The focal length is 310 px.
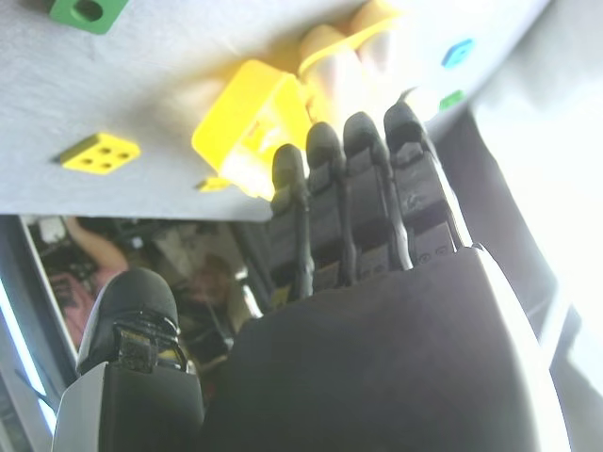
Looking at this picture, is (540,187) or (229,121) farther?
(540,187)

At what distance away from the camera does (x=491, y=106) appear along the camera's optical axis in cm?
57.2

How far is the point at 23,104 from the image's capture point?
17.5cm

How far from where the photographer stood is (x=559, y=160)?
497 millimetres

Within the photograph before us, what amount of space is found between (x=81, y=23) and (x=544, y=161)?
2.024 ft

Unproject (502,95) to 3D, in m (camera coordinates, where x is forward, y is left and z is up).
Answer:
(0.535, -0.313, 0.252)

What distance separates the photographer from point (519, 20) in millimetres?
372

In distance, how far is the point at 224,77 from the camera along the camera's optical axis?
0.236m

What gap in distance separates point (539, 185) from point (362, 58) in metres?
0.469

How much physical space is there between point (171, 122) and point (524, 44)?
0.494 m

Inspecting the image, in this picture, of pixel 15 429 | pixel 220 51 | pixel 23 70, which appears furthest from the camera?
pixel 15 429

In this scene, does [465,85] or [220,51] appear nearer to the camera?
[220,51]

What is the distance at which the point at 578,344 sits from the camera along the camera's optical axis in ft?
1.817

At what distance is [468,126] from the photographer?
67.0 centimetres

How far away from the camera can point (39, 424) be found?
370 millimetres

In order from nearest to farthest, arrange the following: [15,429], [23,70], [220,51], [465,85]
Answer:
[23,70], [220,51], [15,429], [465,85]

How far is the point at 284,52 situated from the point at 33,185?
0.760 ft

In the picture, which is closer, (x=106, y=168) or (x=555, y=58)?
(x=106, y=168)

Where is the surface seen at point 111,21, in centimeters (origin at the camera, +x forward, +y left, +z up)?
(14.5, 10.1, 10.5)

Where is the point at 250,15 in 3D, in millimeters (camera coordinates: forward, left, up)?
(192, 45, 140)

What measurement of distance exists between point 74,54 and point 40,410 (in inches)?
17.19

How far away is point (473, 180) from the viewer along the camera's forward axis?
683 mm

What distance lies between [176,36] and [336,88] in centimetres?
10.7
